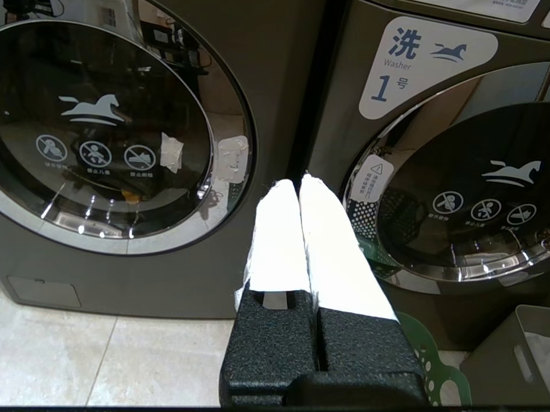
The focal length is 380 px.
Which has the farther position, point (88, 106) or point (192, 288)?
point (192, 288)

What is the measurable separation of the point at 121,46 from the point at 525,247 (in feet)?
2.680

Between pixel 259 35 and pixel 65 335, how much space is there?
0.909 m

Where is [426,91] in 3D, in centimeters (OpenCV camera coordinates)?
(21.0, -15.9, 52.1)

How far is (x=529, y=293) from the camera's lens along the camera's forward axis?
868 millimetres

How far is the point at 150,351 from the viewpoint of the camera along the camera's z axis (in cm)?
97.6

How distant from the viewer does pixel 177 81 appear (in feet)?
1.819

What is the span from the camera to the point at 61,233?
765 millimetres

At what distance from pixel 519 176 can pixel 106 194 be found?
745 millimetres

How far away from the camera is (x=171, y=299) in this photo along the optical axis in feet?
3.188

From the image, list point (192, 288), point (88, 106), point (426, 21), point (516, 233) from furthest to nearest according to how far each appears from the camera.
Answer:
point (192, 288) → point (516, 233) → point (88, 106) → point (426, 21)

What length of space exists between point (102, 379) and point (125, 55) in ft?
2.548

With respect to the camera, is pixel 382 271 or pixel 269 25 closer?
pixel 269 25

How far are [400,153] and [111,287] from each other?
2.461ft

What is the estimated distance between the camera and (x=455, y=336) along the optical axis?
1.012m

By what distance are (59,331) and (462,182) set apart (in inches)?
40.20

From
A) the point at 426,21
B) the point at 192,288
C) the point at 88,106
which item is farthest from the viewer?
the point at 192,288

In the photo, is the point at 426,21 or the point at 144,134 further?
the point at 144,134

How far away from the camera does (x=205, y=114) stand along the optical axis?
595 millimetres

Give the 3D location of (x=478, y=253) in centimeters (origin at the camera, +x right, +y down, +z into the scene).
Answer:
(41.6, 9.6, 76.8)

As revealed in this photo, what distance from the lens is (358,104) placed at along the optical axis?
0.548 m

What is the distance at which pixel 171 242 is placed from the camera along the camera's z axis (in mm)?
801

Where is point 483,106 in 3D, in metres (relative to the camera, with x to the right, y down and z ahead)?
(0.296, -0.142, 0.534)
